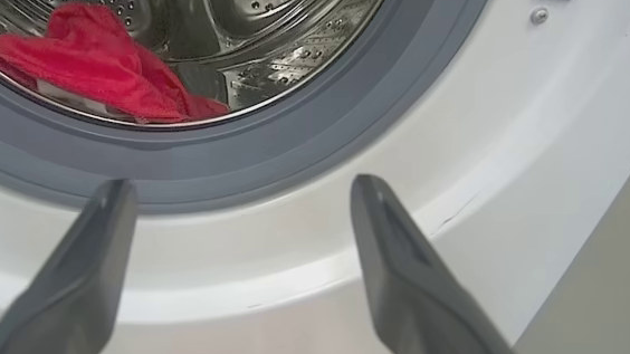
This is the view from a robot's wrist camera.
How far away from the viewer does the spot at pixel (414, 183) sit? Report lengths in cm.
Close to 35.7 cm.
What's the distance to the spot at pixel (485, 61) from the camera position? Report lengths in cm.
Close to 30.2 cm.
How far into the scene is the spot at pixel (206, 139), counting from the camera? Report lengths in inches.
It's 13.1 in away.
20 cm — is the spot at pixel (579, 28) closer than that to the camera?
No
